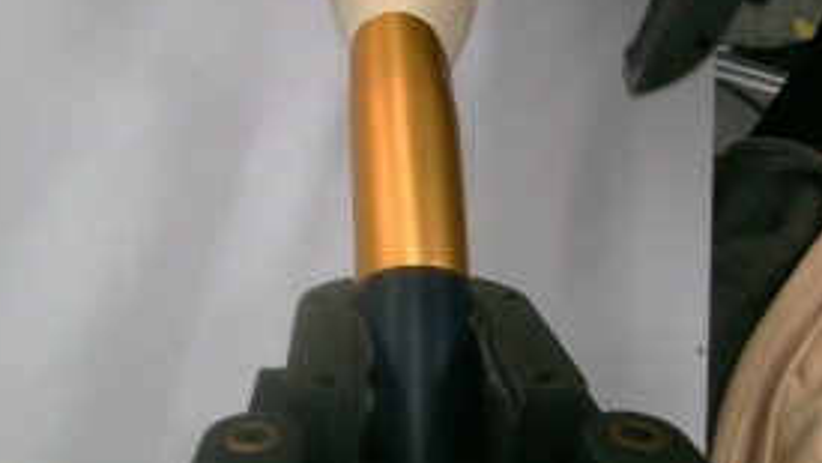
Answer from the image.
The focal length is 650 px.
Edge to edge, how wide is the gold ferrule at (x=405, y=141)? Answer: 0.6 inches
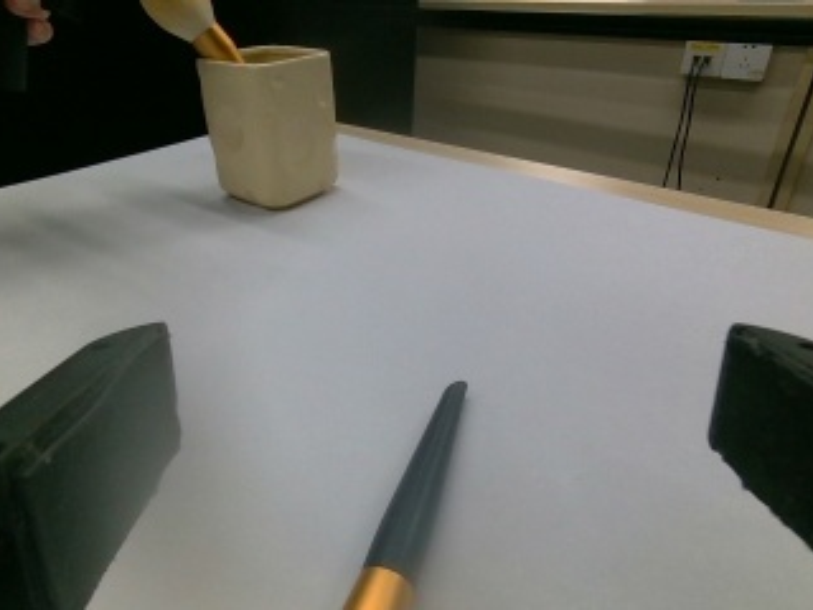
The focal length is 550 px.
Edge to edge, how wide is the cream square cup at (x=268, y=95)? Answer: 3.8 inches
